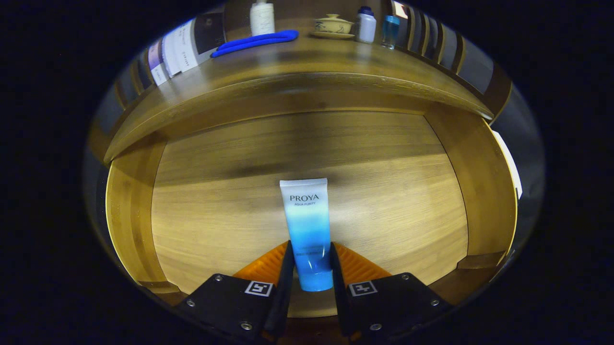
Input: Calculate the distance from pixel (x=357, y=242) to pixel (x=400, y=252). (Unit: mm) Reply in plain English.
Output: Straight line: 61 mm.
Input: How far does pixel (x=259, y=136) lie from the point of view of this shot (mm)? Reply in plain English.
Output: Its depth is about 191 mm.
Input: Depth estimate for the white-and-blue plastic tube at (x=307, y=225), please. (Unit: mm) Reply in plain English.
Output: The camera is 119 mm from the white-and-blue plastic tube at (x=307, y=225).
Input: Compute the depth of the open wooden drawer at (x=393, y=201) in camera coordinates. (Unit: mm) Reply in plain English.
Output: I'd estimate 163 mm.
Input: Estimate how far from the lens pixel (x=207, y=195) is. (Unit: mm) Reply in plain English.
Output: Pixel (x=207, y=195) sits about 162 mm away.
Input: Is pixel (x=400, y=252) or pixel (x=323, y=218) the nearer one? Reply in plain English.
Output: Closer: pixel (x=323, y=218)
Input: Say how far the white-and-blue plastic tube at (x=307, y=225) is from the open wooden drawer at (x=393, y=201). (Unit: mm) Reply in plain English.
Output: Estimated: 109 mm.
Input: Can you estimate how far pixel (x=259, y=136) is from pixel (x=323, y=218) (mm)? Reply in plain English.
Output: It's about 144 mm.
